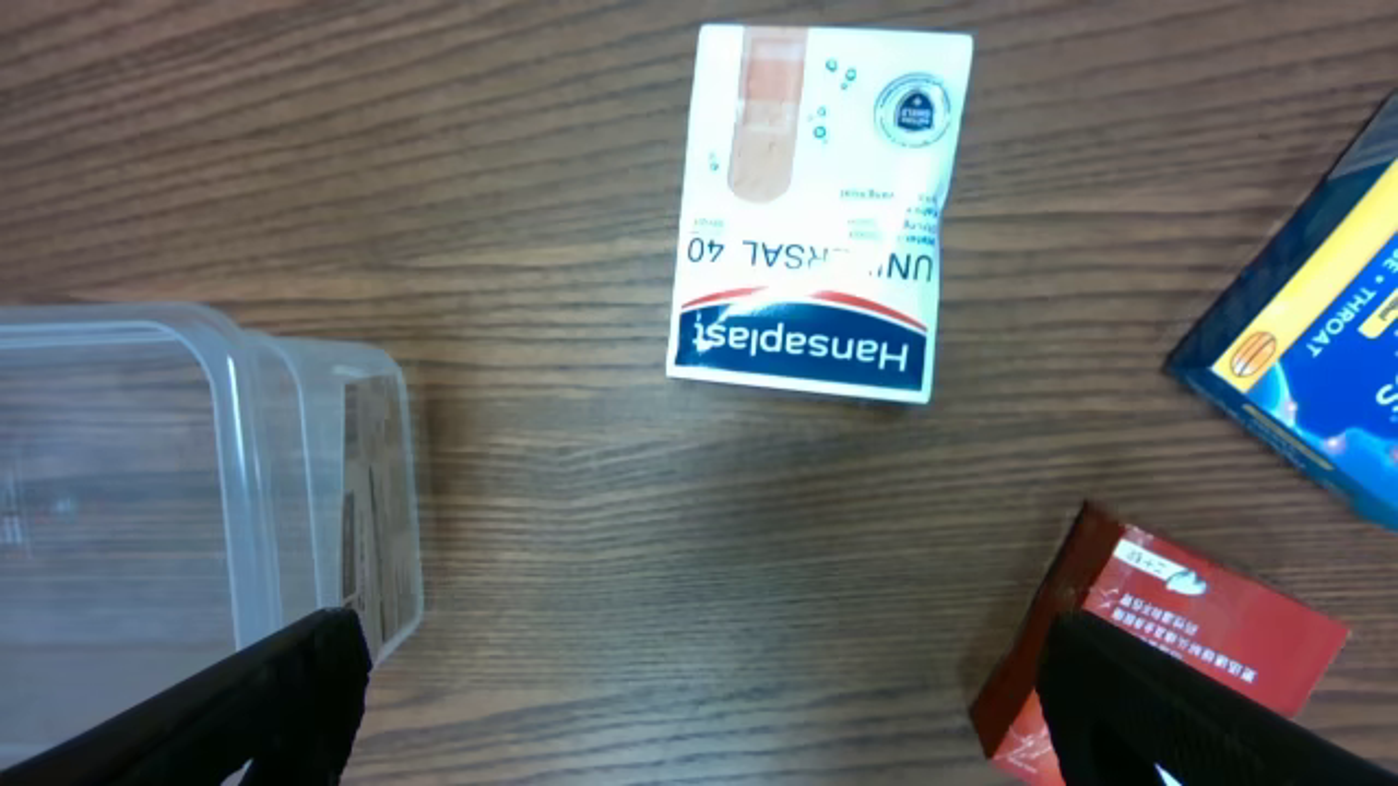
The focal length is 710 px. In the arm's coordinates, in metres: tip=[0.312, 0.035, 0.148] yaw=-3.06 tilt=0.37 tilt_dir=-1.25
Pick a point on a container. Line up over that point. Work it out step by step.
Container: pixel (138, 402)
Going straight down, the gripper lands at: (734, 457)
Gap right in the image ≈ -0.238 m
Gap up in the image ≈ 0.015 m
Image right, in the arm's axes = (cos(yaw), sin(yaw)) = (cos(-3.06), sin(-3.06)) = (-0.997, -0.082)
Image up, in the arm's axes = (-sin(yaw), cos(yaw)) = (0.082, -0.997)
Move = gap right × image right + gap up × image up = -0.238 × (-0.997, -0.082) + 0.015 × (0.082, -0.997) = (0.239, 0.005) m
Target = tip + move = (0.312, 0.035) + (0.239, 0.005) = (0.551, 0.040) m
Distance to move = √(0.239² + 0.005²) = 0.239 m
Lined up before the move (within 0.02 m)? 0.239 ≥ 0.02, so no
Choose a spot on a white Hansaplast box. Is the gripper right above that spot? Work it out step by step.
White Hansaplast box: pixel (826, 105)
Going straight down, the gripper lands at: (734, 457)
Gap right in the image ≈ 0.027 m
Gap up in the image ≈ 0.110 m
Image right, in the arm's axes = (cos(yaw), sin(yaw)) = (cos(-3.06), sin(-3.06)) = (-0.997, -0.082)
Image up, in the arm's axes = (-sin(yaw), cos(yaw)) = (0.082, -0.997)
Move = gap right × image right + gap up × image up = 0.027 × (-0.997, -0.082) + 0.110 × (0.082, -0.997) = (-0.018, -0.112) m
Target = tip + move = (0.312, 0.035) + (-0.018, -0.112) = (0.294, -0.077) m
Distance to move = √((-0.018)² + (-0.112)²) = 0.113 m
Lined up (within 0.02 m)? 0.113 ≥ 0.02, so no
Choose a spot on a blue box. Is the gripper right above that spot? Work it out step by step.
Blue box: pixel (1289, 352)
Going straight down, the gripper lands at: (734, 457)
Gap right in the image ≈ 0.161 m
Gap up in the image ≈ 0.039 m
Image right, in the arm's axes = (cos(yaw), sin(yaw)) = (cos(-3.06), sin(-3.06)) = (-0.997, -0.082)
Image up, in the arm's axes = (-sin(yaw), cos(yaw)) = (0.082, -0.997)
Move = gap right × image right + gap up × image up = 0.161 × (-0.997, -0.082) + 0.039 × (0.082, -0.997) = (-0.157, -0.052) m
Target = tip + move = (0.312, 0.035) + (-0.157, -0.052) = (0.155, -0.017) m
Distance to move = √((-0.157)² + (-0.052)²) = 0.165 m
Lined up (within 0.02 m)? 0.165 ≥ 0.02, so no
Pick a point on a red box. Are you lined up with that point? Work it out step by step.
Red box: pixel (1202, 612)
Going straight down, the gripper lands at: (734, 457)
Gap right in the image ≈ 0.140 m
Gap up in the image ≈ -0.038 m
Image right, in the arm's axes = (cos(yaw), sin(yaw)) = (cos(-3.06), sin(-3.06)) = (-0.997, -0.082)
Image up, in the arm's axes = (-sin(yaw), cos(yaw)) = (0.082, -0.997)
Move = gap right × image right + gap up × image up = 0.140 × (-0.997, -0.082) + (-0.038) × (0.082, -0.997) = (-0.143, 0.026) m
Target = tip + move = (0.312, 0.035) + (-0.143, 0.026) = (0.169, 0.061) m
Distance to move = √((-0.143)² + 0.026²) = 0.145 m
Lined up (within 0.02 m)? 0.145 ≥ 0.02, so no
